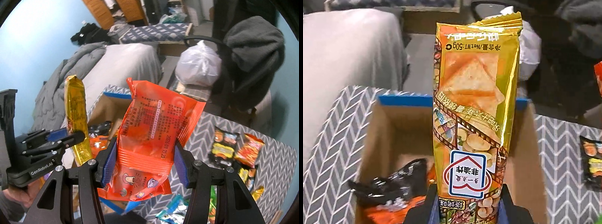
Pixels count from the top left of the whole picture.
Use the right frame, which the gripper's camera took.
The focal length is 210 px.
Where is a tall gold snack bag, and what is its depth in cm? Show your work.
Location: (474, 124)
Edges: (433, 157), (506, 163)
Apparent size = √((506 - 433)² + (163 - 157)²) = 73 px
Actual size ≈ 3.5 cm
Depth = focal length · actual size / apparent size = 210 · 3.5 / 73 = 10.1 cm
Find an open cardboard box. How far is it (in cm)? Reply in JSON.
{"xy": [386, 131], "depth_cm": 31.5}
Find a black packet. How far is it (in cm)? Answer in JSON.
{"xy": [395, 182], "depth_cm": 23.5}
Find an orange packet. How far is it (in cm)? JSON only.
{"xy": [392, 212], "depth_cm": 21.1}
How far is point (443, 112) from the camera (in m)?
0.097
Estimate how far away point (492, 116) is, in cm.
9.4
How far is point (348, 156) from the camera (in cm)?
34.5
